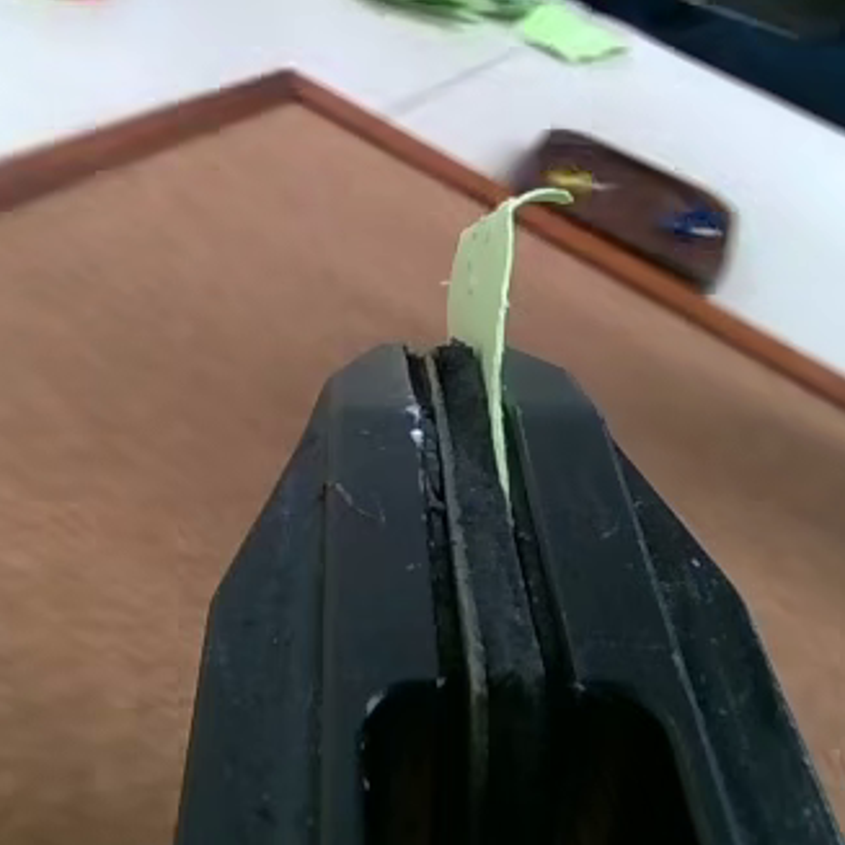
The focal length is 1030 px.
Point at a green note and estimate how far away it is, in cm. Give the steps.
Pixel: (554, 24)
Endpoints: (527, 13), (610, 55)
Size in pixels = sqrt((610 - 527)**2 + (55 - 13)**2) = 93 px
True size ~ 5.8 cm
Depth = focal length * true size / size in pixels = 1030 * 5.8 / 93 = 64.2 cm
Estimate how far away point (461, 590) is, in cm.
6.1
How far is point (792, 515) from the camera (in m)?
0.272
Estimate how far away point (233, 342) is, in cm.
26.1
